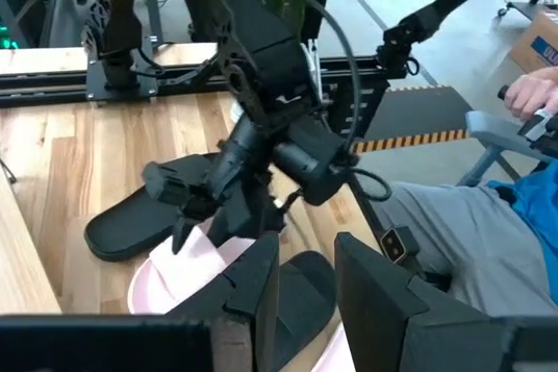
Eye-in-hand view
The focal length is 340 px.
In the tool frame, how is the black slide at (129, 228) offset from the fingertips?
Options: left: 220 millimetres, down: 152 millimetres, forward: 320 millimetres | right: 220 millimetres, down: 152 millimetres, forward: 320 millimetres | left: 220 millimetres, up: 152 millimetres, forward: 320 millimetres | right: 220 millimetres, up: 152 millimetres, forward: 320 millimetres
left: 220 millimetres, down: 152 millimetres, forward: 320 millimetres
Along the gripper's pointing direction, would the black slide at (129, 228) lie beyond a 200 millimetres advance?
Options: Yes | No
Yes
